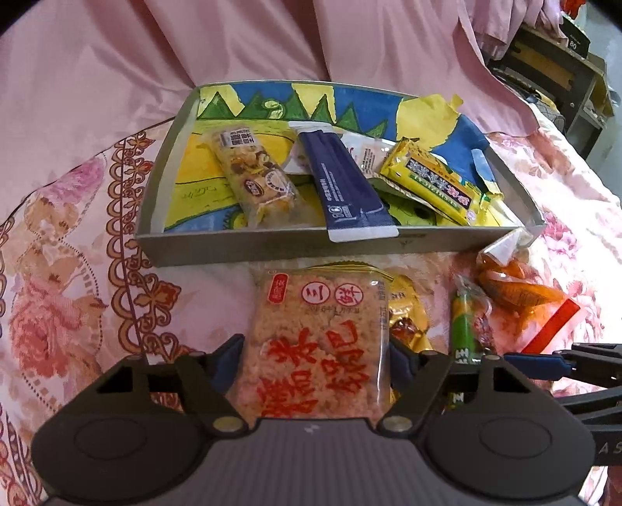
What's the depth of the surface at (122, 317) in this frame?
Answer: It's about 15.7 centimetres away.
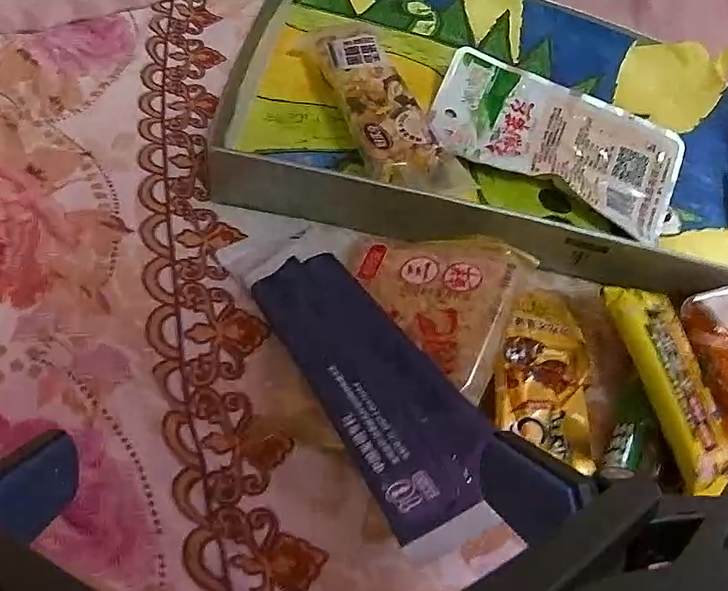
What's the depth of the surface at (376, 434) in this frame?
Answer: It's about 19.3 centimetres away.
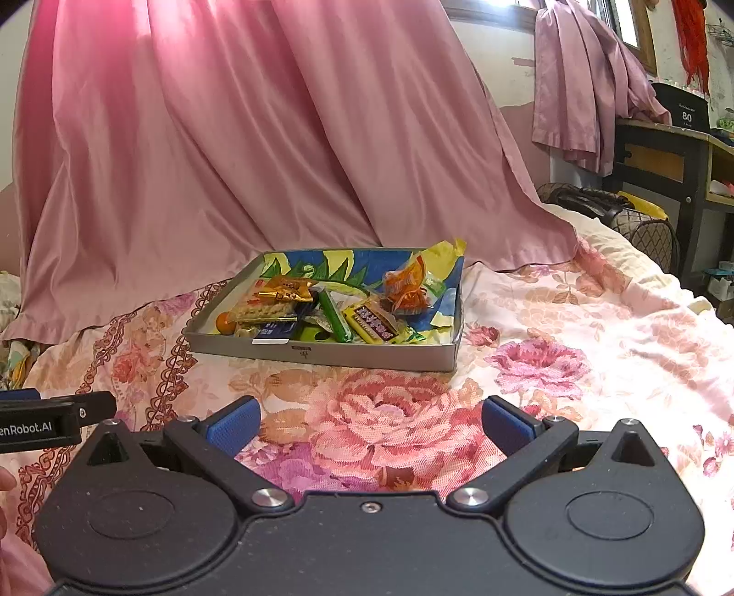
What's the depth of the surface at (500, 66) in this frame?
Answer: It's about 63.1 centimetres away.
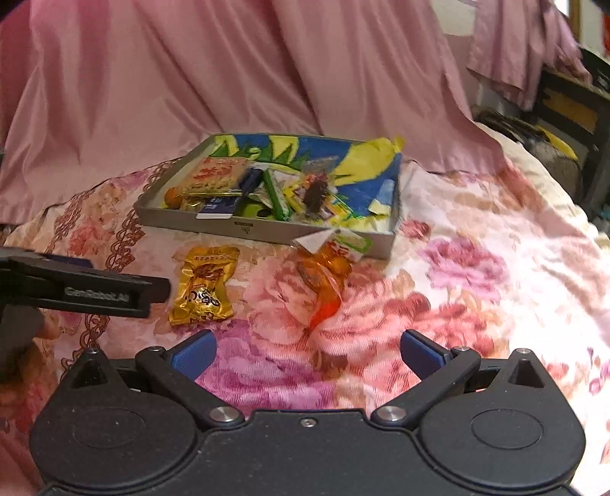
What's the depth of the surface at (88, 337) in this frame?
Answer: It's about 23.2 centimetres away.
